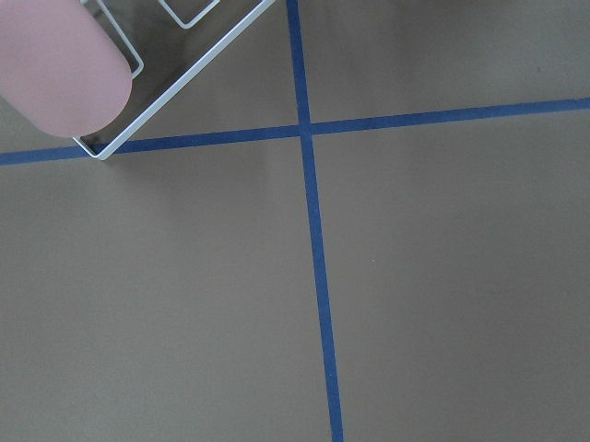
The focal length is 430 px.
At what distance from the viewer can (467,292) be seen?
361mm

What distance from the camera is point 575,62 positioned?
0.37 meters

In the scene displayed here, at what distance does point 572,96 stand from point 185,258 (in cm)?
35.6

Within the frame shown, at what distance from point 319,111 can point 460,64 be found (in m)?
0.13

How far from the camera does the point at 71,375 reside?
35.0 centimetres

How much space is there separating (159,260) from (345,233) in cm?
15.5

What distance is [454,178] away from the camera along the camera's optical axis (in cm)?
36.2

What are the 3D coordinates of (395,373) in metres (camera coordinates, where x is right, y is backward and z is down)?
(0.084, -0.358, 0.125)

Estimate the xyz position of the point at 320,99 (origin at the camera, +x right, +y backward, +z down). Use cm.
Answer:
(2.1, -36.0, -10.4)

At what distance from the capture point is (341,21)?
0.36 m

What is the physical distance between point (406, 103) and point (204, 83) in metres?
0.17

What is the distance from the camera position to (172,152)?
35.5cm

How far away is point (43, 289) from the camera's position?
351 millimetres

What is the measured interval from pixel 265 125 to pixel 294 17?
95 millimetres

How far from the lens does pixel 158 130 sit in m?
0.35

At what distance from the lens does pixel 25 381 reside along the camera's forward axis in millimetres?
349

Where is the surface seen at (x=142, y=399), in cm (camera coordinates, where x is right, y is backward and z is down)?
(-12.6, -35.2, 14.4)

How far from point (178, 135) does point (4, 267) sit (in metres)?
0.18
